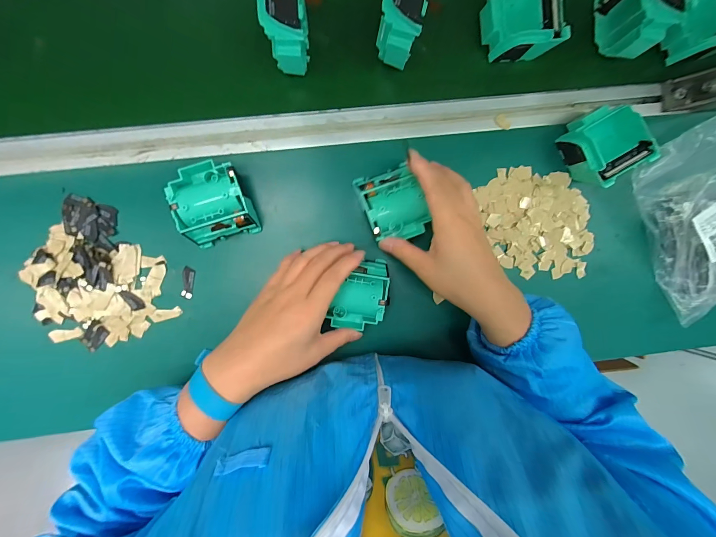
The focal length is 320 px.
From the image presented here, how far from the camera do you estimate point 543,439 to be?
0.773 feet

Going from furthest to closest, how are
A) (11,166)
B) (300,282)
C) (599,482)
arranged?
(11,166) > (300,282) > (599,482)

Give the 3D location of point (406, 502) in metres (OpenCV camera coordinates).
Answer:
(0.031, 0.150, 0.204)

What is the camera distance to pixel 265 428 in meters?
0.25

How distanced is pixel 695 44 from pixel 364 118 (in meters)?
0.38

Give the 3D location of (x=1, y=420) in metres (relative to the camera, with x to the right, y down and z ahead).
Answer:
(-0.648, 0.277, 0.578)

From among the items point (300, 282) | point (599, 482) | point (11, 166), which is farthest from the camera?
point (11, 166)

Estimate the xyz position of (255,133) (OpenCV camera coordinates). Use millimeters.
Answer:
(-117, -155, 365)

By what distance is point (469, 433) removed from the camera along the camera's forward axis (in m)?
0.23

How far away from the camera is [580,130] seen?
1.142 ft

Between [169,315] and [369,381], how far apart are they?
253 mm

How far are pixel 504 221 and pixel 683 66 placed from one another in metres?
0.28

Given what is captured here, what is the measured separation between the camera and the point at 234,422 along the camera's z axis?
271 mm

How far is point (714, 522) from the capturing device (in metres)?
0.24

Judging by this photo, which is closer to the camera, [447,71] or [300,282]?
[300,282]

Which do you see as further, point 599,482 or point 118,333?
point 118,333

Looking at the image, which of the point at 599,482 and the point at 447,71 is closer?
the point at 599,482

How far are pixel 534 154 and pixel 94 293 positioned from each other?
532 millimetres

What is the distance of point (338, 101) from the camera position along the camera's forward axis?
1.296 ft

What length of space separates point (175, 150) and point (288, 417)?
0.31 m

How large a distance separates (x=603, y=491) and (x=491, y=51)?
1.390 feet

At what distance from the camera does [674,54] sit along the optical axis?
37.1 cm

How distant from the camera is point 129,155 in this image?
35.6 cm
